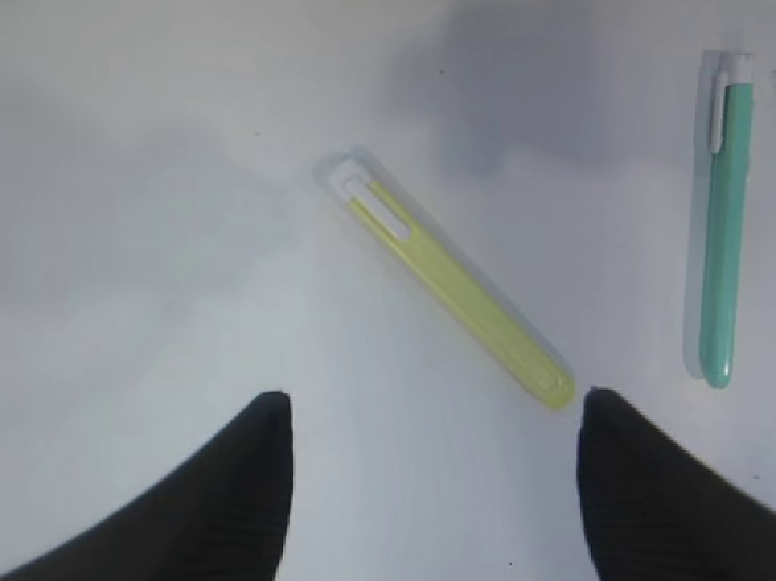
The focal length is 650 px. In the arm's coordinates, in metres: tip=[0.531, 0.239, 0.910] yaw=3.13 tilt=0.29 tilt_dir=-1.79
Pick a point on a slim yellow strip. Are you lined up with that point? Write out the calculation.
Slim yellow strip: at (450, 288)
Going straight down, the gripper lands at: (409, 317)
Gap right in the image ~ 0.015 m
Gap up in the image ~ 0.012 m
Image right, in the arm's axes = (cos(yaw), sin(yaw)) = (cos(3.13), sin(3.13)) = (-1.000, 0.012)
Image up, in the arm's axes = (-sin(yaw), cos(yaw)) = (-0.012, -1.000)
Move = gap right * image right + gap up * image up = 0.015 * (-1.000, 0.012) + 0.012 * (-0.012, -1.000) = (-0.015, -0.012) m
Target = tip + move = (0.531, 0.239) + (-0.015, -0.012) = (0.516, 0.227) m
Distance to move = sqrt((-0.015)**2 + (-0.012)**2) = 0.019 m
Lined up (within 0.02 m)? 0.019 < 0.02, so yes
